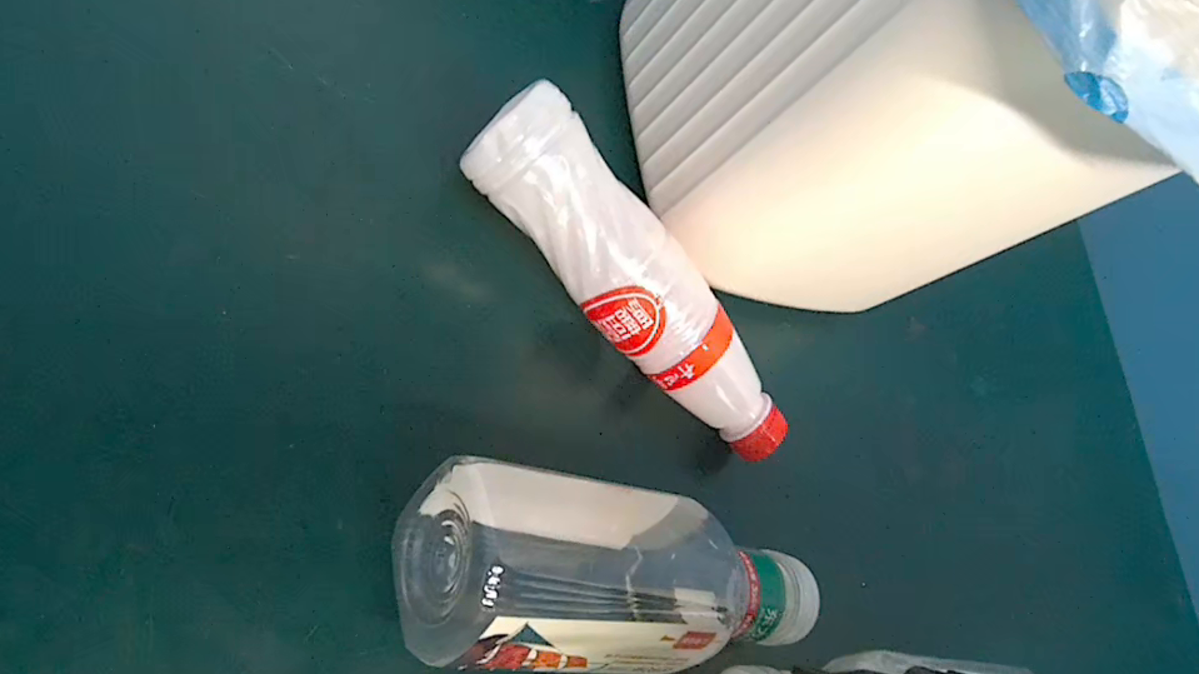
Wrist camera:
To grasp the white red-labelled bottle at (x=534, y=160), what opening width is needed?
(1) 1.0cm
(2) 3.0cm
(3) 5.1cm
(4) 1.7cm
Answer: 3
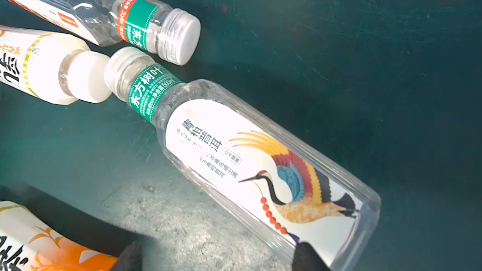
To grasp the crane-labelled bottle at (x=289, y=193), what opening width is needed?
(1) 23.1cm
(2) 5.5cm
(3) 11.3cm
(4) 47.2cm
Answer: 2
